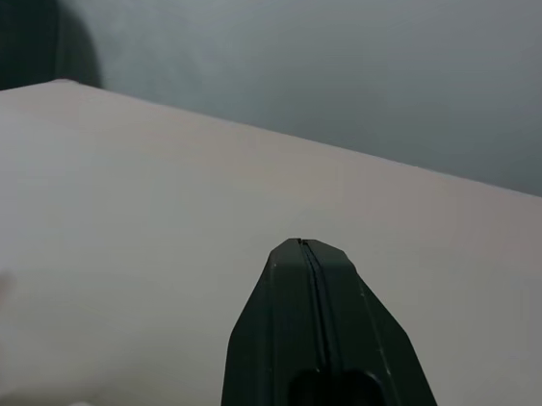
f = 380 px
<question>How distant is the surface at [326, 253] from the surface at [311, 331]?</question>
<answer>2.3 centimetres.</answer>
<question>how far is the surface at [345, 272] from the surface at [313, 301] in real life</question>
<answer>1.1 centimetres.</answer>
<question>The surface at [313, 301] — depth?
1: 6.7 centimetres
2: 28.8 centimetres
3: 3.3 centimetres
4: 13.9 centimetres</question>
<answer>1: 6.7 centimetres</answer>
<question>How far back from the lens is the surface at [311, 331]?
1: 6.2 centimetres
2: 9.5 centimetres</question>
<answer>1: 6.2 centimetres</answer>
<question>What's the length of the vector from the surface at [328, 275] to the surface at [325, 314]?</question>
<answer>1.0 centimetres.</answer>
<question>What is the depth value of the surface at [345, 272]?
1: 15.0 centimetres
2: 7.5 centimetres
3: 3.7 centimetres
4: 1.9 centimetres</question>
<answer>2: 7.5 centimetres</answer>
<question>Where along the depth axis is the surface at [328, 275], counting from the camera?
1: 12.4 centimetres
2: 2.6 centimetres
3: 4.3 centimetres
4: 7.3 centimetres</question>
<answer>4: 7.3 centimetres</answer>
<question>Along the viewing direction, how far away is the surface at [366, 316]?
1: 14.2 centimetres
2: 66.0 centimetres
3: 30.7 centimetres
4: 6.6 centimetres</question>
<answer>4: 6.6 centimetres</answer>
